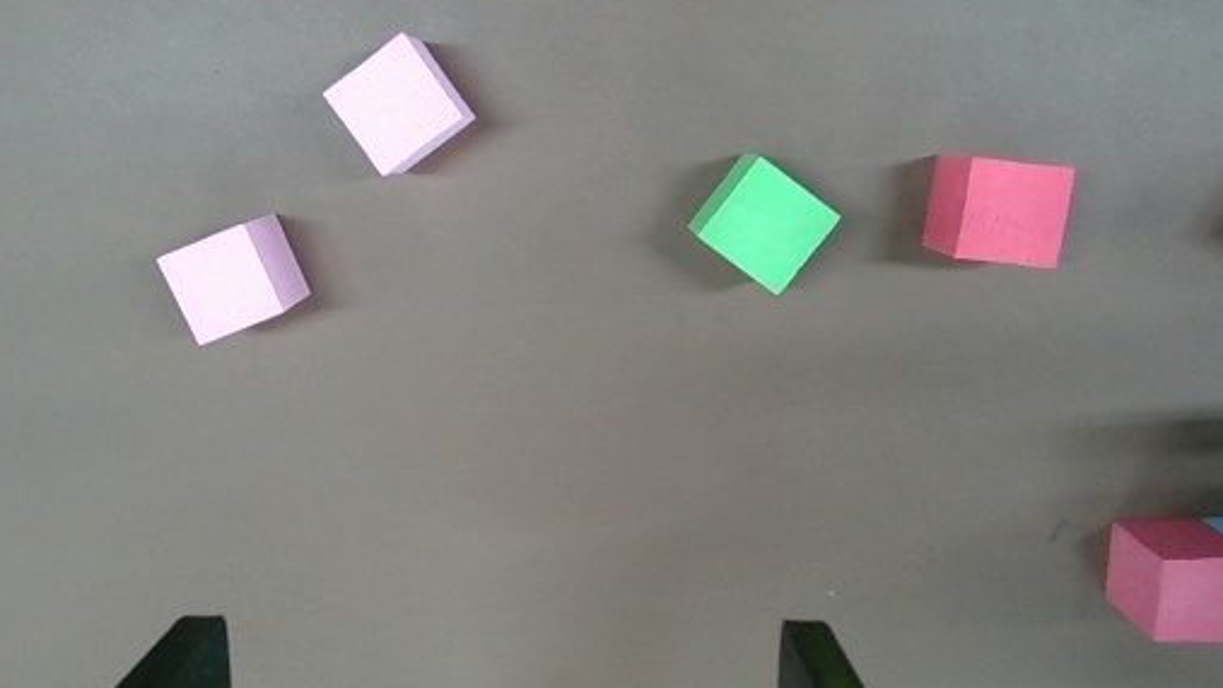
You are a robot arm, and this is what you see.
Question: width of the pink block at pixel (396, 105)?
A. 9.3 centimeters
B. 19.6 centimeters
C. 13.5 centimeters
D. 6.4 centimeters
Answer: D

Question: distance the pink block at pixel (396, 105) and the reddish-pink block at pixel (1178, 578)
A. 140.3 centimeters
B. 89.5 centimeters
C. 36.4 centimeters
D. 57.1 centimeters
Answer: D

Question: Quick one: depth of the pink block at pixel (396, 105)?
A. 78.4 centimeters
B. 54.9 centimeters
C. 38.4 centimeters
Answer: B

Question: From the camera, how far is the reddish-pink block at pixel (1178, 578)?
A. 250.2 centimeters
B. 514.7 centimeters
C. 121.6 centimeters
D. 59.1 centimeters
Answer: D

